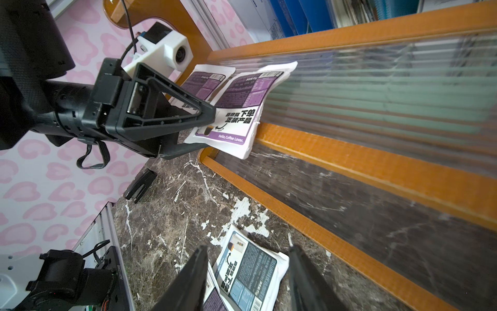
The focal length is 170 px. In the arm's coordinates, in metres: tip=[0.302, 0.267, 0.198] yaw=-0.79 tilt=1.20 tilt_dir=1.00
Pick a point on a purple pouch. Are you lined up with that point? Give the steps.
Purple pouch: pixel (239, 99)
Spot straight below the gripper: (319, 285)
Error right in the image ~ -0.013 m
Error up in the image ~ 0.150 m
Image right, in the arm's axes = (cos(yaw), sin(yaw)) = (cos(-0.79), sin(-0.79)) = (0.704, -0.710)
Image up, in the arm's axes = (-sin(yaw), cos(yaw)) = (0.710, 0.704)
Move = error right * image right + error up * image up = -0.013 * (0.704, -0.710) + 0.150 * (0.710, 0.704) = (0.097, 0.115) m
Goal = tip + move = (0.302, 0.267) + (0.097, 0.115) = (0.399, 0.382) m
Distance to move = sqrt(0.097**2 + 0.115**2) = 0.150 m
Lined up (within 0.02 m)? 0.150 >= 0.02, so no
